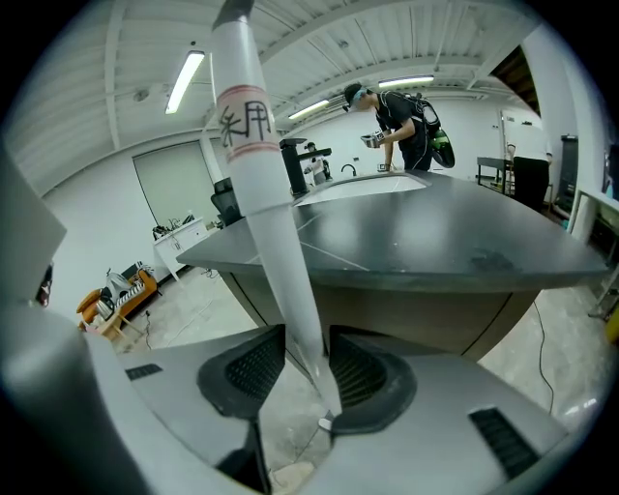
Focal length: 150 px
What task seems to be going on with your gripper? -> You seem to be gripping a white marker-like object with your jaws.
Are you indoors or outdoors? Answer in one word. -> Indoors
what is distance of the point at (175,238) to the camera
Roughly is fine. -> I'd estimate 1.9 meters.
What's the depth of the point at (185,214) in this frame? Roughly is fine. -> I'd estimate 2.4 meters.
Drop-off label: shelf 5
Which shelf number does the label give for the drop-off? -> Shelf 5
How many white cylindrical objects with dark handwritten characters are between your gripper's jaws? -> One
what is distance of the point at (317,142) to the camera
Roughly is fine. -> Estimated at 3.9 meters.
